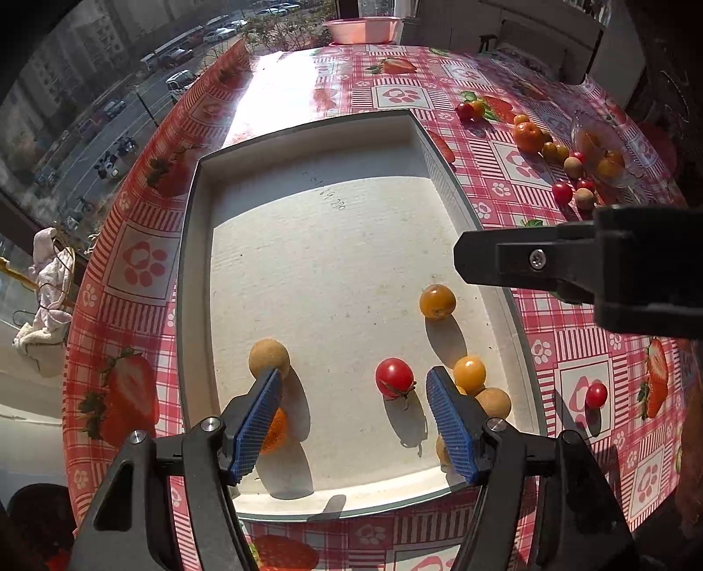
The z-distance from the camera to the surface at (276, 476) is 5.7 in.
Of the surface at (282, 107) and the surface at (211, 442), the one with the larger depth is the surface at (282, 107).
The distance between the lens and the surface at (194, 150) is 9.6 in.
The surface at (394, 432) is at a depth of 6.0 in.
